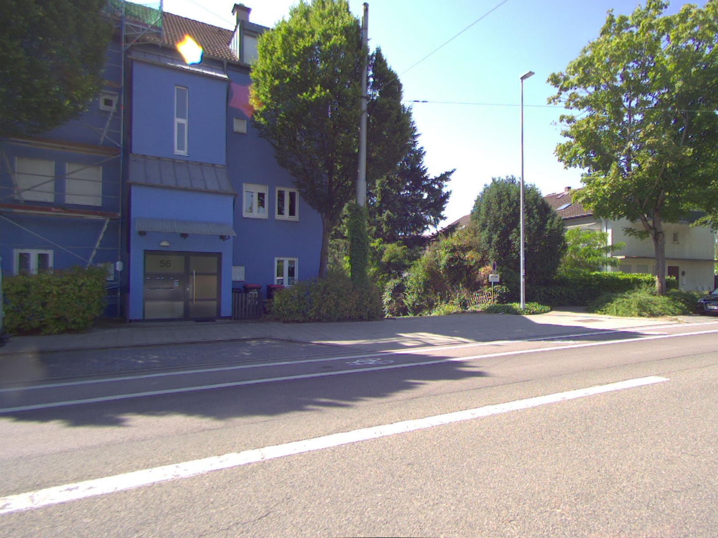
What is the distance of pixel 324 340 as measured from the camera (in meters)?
10.9

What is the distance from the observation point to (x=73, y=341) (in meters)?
9.86

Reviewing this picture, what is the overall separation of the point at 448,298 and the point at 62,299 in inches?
747

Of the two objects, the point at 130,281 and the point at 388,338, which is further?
the point at 130,281

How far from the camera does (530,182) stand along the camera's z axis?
891 inches

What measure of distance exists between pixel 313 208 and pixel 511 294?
34.4ft

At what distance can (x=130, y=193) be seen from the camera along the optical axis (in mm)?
13563

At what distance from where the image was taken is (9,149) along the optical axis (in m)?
14.2

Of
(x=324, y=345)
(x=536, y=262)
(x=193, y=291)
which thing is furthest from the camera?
(x=536, y=262)

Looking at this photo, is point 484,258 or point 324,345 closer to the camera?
point 324,345

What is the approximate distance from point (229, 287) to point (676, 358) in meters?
12.1

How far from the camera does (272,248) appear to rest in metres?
17.7

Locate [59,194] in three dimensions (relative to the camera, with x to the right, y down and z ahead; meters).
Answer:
(-9.49, -2.27, 14.70)

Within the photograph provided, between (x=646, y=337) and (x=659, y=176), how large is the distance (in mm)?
14513

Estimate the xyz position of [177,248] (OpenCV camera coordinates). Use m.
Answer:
(-5.49, -0.60, 13.88)

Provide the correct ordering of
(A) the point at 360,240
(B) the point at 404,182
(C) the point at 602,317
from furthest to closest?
(B) the point at 404,182, (C) the point at 602,317, (A) the point at 360,240

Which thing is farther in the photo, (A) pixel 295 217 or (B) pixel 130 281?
(A) pixel 295 217

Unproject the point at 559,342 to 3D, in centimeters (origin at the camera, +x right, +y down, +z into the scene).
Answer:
(468, 166, 1001)

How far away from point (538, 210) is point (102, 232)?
61.1 feet

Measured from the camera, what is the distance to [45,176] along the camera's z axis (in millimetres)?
14612

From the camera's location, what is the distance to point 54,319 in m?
11.2

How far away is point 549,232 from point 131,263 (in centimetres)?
1798

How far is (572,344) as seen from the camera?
949cm
